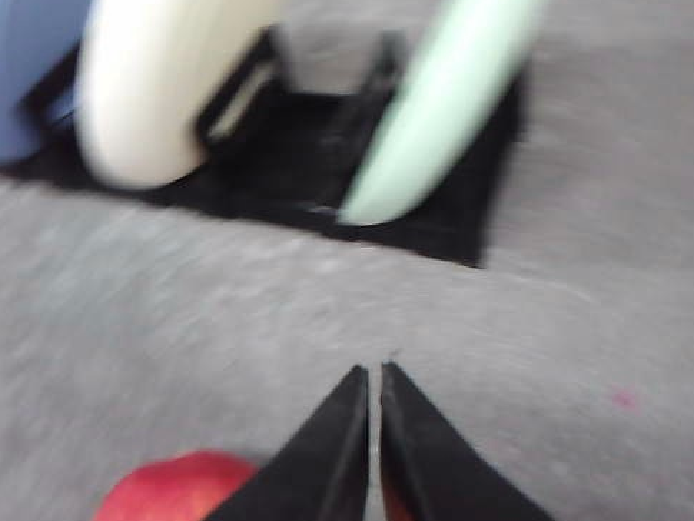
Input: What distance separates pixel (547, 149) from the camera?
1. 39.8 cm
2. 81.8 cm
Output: 1
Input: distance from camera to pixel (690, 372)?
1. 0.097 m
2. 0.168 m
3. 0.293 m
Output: 3
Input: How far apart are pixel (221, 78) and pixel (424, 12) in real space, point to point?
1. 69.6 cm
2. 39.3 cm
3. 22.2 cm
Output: 3
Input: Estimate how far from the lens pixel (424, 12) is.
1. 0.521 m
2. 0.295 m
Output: 1
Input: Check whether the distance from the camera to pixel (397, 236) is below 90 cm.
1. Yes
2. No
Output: 1
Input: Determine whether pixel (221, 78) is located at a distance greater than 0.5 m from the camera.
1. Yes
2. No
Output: 2
